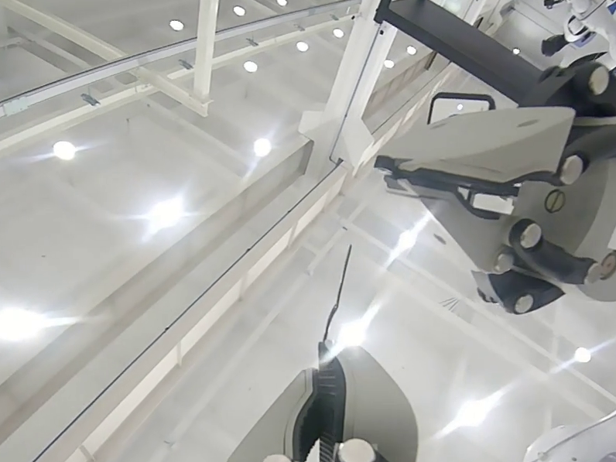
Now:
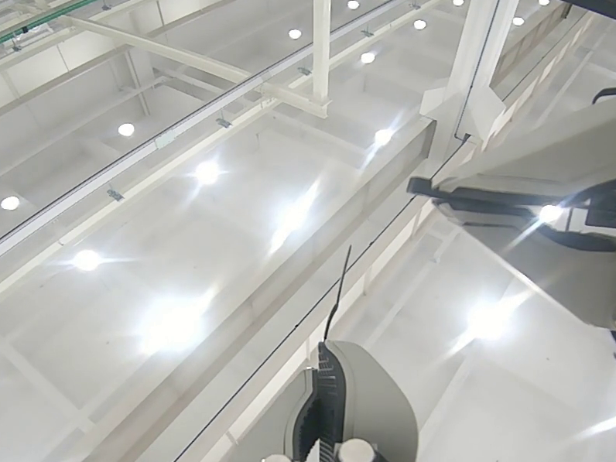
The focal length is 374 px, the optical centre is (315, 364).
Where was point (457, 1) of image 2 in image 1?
[338, 33]
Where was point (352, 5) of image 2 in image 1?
[238, 11]
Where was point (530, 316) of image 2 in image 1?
[388, 328]
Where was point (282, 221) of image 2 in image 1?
[150, 217]
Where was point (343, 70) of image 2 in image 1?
[226, 73]
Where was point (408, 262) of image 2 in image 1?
[280, 272]
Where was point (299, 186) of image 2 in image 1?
[171, 182]
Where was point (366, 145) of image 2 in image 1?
[245, 151]
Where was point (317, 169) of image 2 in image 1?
[192, 167]
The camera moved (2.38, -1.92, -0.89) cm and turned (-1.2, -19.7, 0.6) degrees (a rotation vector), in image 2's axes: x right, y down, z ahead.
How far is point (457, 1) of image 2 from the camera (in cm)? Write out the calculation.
Same point in image 1: (338, 33)
Lens distortion: too large to triangulate
Depth by eye ≈ 491.2 cm
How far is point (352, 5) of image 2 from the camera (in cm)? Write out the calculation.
Same point in image 1: (238, 11)
Lens distortion: too large to triangulate
Depth by eye ≈ 489.3 cm
